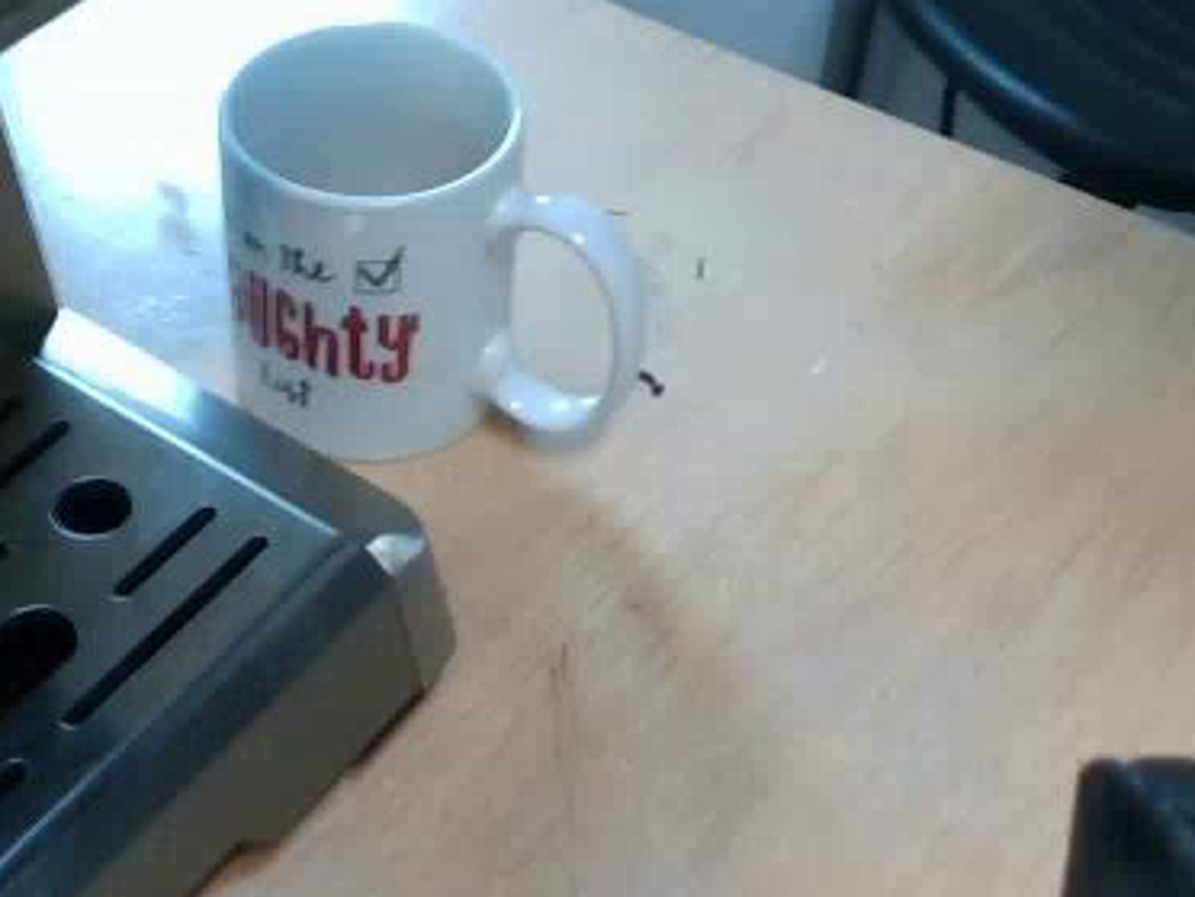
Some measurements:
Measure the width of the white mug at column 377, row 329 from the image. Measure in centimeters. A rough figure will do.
Around 10 cm

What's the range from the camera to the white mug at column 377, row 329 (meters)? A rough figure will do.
Around 0.50 m

